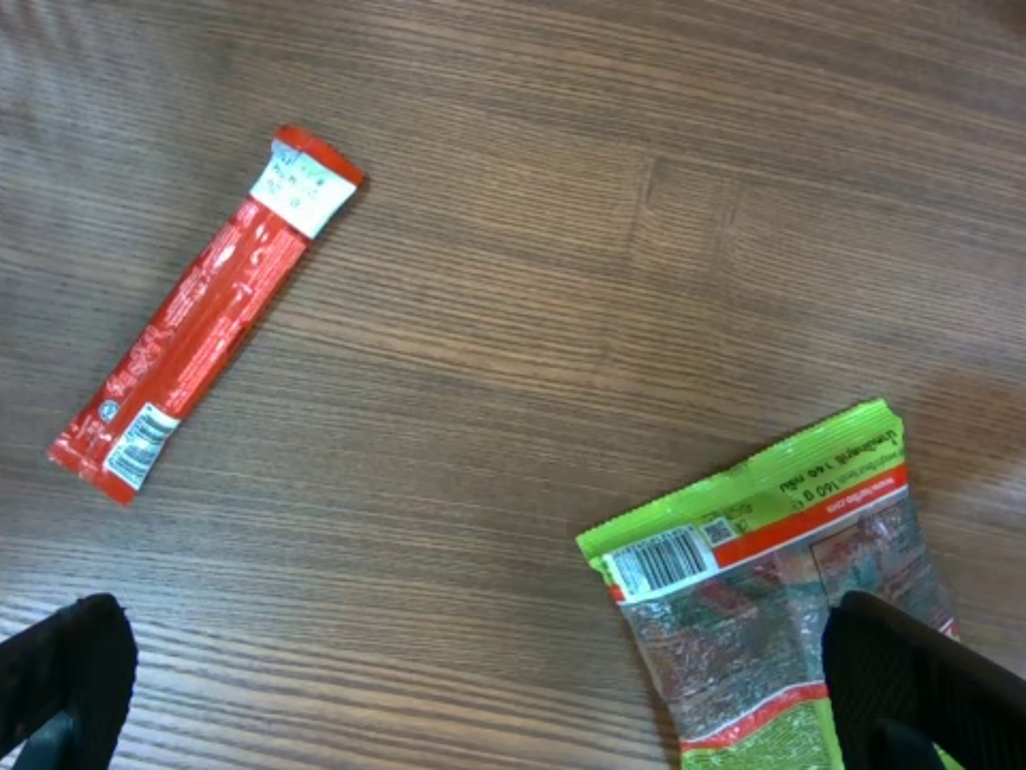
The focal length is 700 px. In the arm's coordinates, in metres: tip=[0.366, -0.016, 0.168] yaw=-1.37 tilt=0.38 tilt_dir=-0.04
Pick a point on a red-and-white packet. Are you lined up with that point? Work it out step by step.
Red-and-white packet: pixel (107, 448)
Where the gripper would land: (436, 433)
Offset right in the picture: about -0.121 m
Offset up in the picture: about -0.004 m
Picture right, in the arm's axes = (cos(yaw), sin(yaw)) = (cos(-1.37), sin(-1.37)) = (0.199, -0.980)
Picture up, in the arm's axes = (-sin(yaw), cos(yaw)) = (0.980, 0.199)
Move = offset right * picture right + offset up * picture up = -0.121 * (0.199, -0.980) + (-0.004) * (0.980, 0.199) = (-0.028, 0.118) m
Target = tip + move = (0.366, -0.016) + (-0.028, 0.118) = (0.338, 0.102) m
Distance to move = sqrt((-0.028)^2 + 0.118^2) = 0.121 m
Lined up (within 0.02 m)? 0.121 >= 0.02, so no
